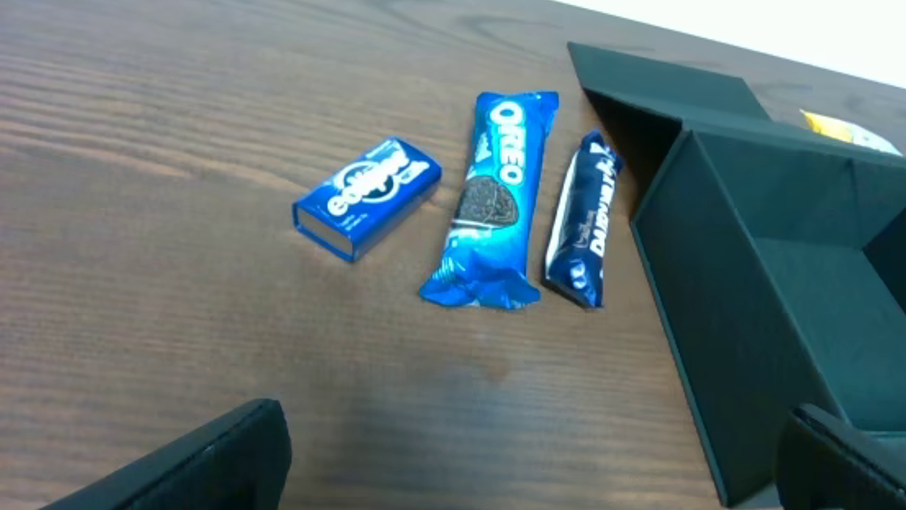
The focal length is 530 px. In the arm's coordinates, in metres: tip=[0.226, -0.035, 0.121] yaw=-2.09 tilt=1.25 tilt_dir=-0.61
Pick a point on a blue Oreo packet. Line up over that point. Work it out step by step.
Blue Oreo packet: at (479, 279)
Spot straight below the gripper: below the image
Offset right in the image: about 0.006 m
Offset up in the image: about 0.123 m
Image right, in the arm's axes = (cos(yaw), sin(yaw)) = (cos(-2.09), sin(-2.09)) = (-0.496, -0.868)
Image up, in the arm's axes = (-sin(yaw), cos(yaw)) = (0.868, -0.496)
Move = offset right * image right + offset up * image up = 0.006 * (-0.496, -0.868) + 0.123 * (0.868, -0.496) = (0.104, -0.066) m
Goal = tip + move = (0.226, -0.035) + (0.104, -0.066) = (0.330, -0.101) m
Length of the move = sqrt(0.104^2 + (-0.066)^2) = 0.123 m
Lined up already (within 0.02 m)? 0.123 >= 0.02, so no
